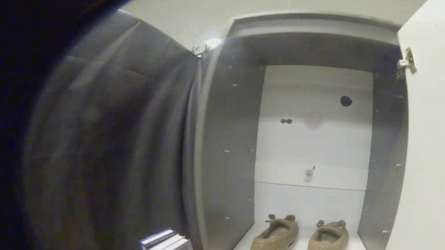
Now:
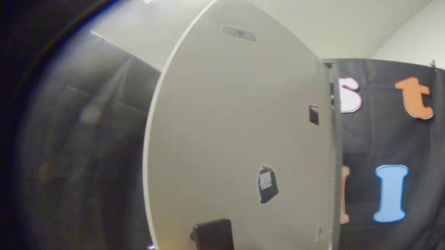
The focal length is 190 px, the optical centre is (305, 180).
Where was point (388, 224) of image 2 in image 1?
hidden
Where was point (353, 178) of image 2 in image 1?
hidden
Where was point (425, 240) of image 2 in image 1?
out of view
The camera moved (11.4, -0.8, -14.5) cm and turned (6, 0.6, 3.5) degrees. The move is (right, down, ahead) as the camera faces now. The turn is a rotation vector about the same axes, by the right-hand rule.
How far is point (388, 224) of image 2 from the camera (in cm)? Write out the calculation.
Same point in image 1: hidden, so can't triangulate
Depth by eye ~ 79.0 cm
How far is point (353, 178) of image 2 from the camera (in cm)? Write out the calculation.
Same point in image 1: hidden, so can't triangulate
Depth by eye ~ 79.2 cm
